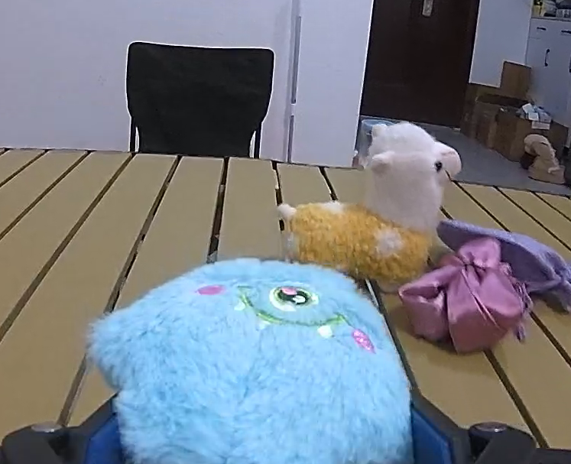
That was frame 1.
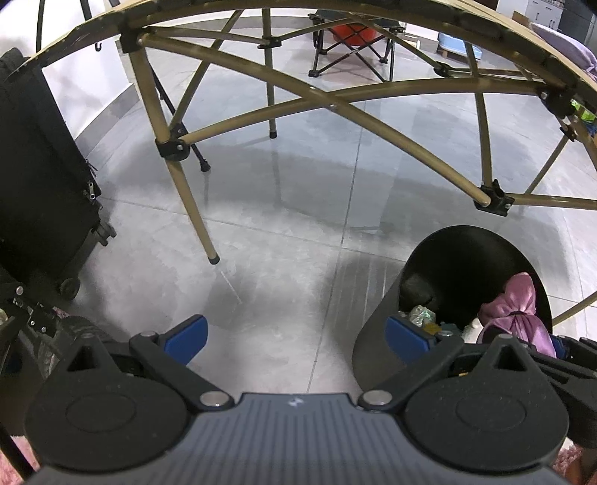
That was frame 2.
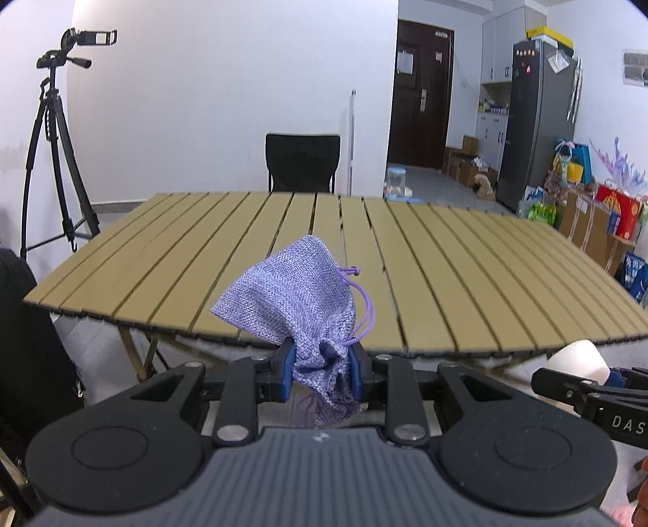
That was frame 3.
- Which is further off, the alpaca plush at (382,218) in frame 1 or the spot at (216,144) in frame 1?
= spot at (216,144) in frame 1
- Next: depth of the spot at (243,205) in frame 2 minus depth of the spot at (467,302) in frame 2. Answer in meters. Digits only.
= 0.266
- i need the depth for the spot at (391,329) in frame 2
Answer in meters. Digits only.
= 0.129
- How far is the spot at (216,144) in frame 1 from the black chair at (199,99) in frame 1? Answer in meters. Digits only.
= 0.120
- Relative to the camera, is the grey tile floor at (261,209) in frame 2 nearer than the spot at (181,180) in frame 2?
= No.
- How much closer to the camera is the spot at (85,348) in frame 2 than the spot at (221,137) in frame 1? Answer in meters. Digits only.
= 1.326
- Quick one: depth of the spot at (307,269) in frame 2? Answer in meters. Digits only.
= 0.564
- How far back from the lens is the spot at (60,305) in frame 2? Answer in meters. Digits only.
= 0.506
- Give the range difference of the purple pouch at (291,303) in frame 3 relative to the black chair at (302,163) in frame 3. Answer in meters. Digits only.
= -1.239
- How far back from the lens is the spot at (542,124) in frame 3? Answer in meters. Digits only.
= 1.959
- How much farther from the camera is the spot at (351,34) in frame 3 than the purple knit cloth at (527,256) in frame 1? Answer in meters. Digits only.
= 1.021
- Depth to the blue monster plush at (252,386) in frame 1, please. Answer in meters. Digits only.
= 0.123
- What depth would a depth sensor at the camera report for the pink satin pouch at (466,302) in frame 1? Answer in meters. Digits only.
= 0.328
